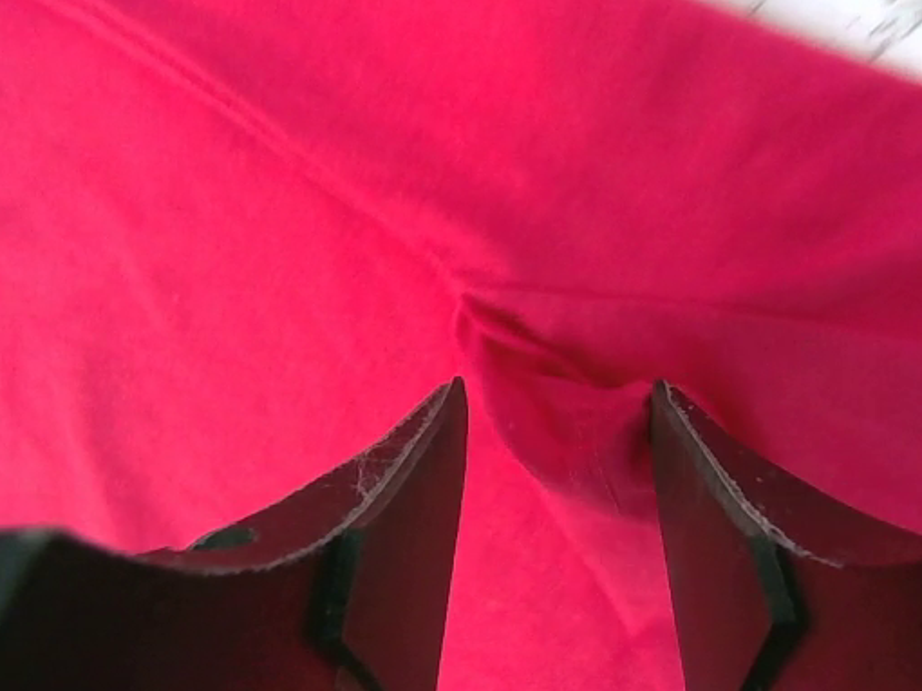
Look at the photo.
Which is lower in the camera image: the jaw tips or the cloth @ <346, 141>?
The jaw tips are lower in the camera image.
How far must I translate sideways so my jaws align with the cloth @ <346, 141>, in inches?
For the cloth @ <346, 141>: 2.1 in left.
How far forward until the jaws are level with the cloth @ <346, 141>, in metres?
Approx. 0.065 m.
